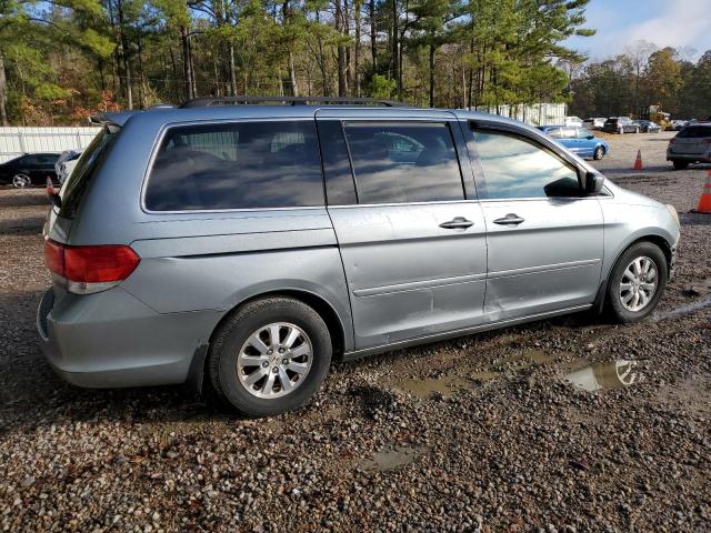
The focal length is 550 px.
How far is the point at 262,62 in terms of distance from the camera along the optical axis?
3622 centimetres

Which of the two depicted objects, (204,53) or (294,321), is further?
(204,53)

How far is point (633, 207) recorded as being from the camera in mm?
4582

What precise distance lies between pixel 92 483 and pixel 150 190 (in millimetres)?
1501

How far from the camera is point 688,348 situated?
4227 mm

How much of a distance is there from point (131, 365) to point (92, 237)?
28.1 inches

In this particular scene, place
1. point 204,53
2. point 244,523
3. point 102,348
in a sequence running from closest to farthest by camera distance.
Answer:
point 244,523, point 102,348, point 204,53

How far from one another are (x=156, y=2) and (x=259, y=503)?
34.2 meters

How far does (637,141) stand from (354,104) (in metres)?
45.5

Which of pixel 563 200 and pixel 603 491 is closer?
pixel 603 491

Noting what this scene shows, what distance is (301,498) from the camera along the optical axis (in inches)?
101

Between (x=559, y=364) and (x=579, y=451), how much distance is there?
1.18 metres

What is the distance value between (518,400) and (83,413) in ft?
8.79

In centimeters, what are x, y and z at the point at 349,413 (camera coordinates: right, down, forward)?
(-4, 90, 336)

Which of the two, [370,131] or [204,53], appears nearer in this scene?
[370,131]

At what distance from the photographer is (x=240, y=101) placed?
3611mm

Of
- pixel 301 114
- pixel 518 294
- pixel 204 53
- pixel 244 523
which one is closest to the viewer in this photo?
pixel 244 523

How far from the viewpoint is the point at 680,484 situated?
2.61 m

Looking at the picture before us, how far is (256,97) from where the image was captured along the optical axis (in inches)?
146

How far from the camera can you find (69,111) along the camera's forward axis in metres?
42.3

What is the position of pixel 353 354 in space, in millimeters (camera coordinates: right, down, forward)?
(-11, 572, 3557)

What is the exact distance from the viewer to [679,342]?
14.2 feet

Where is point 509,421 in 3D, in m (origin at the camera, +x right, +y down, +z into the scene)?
(0.90, 0.90, 3.20)
